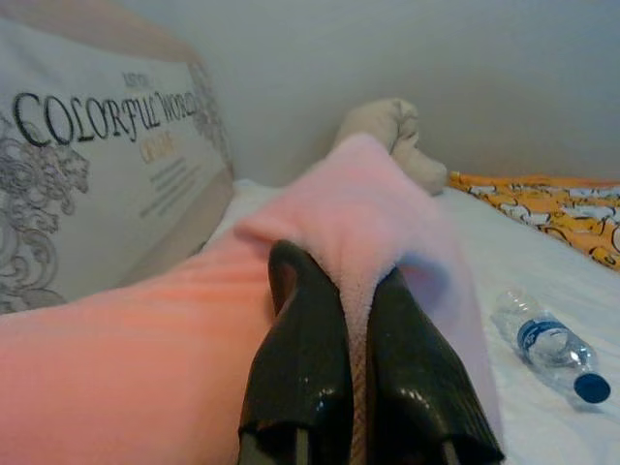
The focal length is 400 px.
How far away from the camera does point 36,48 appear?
1.449ft

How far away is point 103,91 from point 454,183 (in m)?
1.13

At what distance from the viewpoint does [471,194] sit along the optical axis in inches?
49.78

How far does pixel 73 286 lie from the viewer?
0.39m

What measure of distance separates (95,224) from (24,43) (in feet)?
0.68

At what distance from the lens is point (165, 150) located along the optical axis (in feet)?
2.38

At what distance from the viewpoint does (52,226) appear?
38.9 centimetres

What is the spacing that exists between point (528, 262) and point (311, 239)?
807 mm

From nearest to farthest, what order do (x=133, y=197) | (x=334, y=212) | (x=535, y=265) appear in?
(x=334, y=212), (x=133, y=197), (x=535, y=265)

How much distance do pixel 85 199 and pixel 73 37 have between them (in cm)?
24.1

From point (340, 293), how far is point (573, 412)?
0.46 m

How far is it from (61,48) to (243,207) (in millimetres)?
634

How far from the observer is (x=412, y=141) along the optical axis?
1.23m

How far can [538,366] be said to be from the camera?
1.487 feet

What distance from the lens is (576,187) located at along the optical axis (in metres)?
1.33

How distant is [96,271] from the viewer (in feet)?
1.41

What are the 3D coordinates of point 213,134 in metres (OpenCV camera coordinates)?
(-0.282, -0.278, 1.111)

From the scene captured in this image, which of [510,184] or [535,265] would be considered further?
[510,184]

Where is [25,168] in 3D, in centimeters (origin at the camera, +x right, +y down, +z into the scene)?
(-28.1, -6.4, 38.4)

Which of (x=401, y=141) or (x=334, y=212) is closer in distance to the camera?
(x=334, y=212)

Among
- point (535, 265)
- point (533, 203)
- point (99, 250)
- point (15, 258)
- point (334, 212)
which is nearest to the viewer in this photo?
point (334, 212)

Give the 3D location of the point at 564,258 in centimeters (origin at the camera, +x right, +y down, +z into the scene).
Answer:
(50.6, 5.0, 79.8)
